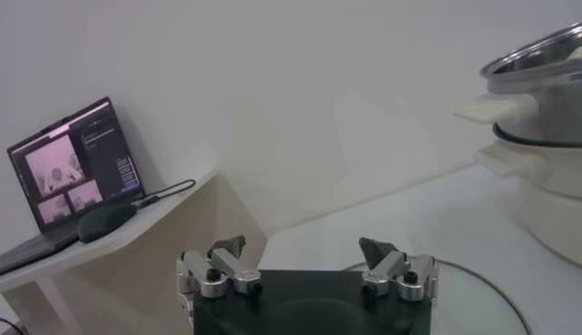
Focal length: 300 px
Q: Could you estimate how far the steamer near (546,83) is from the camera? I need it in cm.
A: approx. 25.0 centimeters
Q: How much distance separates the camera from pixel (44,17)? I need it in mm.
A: approx. 694 millimeters
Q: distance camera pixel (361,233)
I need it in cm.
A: approx. 57.1 centimeters
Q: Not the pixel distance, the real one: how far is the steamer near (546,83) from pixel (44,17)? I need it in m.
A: approx. 0.953 meters
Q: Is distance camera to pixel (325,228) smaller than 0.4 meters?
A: no
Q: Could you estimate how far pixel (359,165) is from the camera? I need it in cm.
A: approx. 67.2 centimeters
